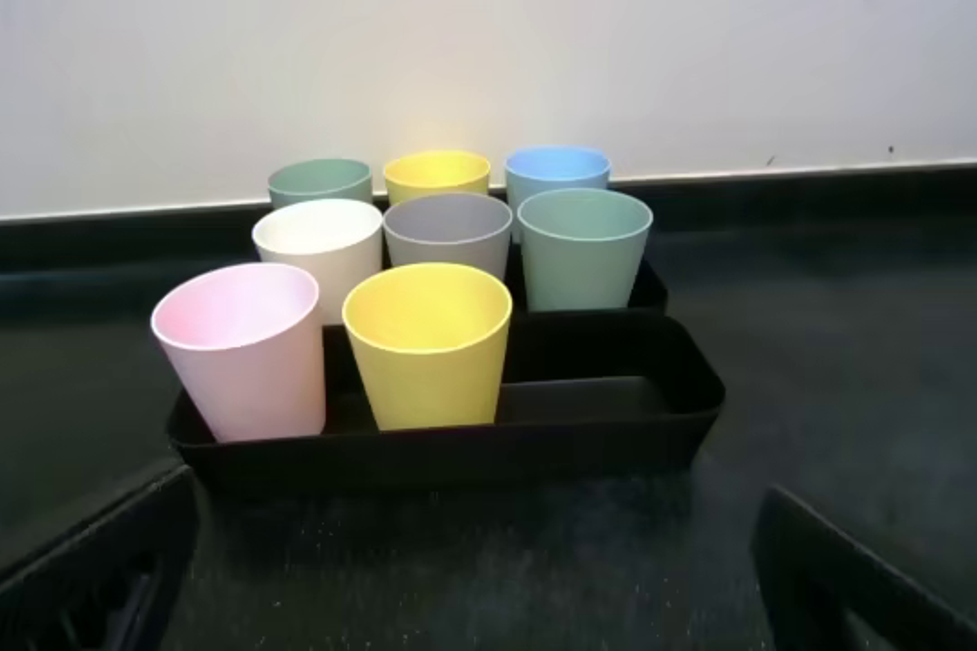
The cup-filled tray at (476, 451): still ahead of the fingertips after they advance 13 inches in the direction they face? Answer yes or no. No
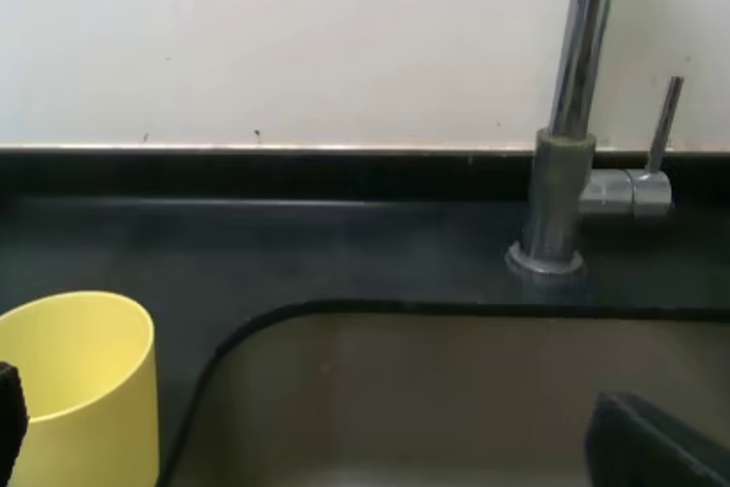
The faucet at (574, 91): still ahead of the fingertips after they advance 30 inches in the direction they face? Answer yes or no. No
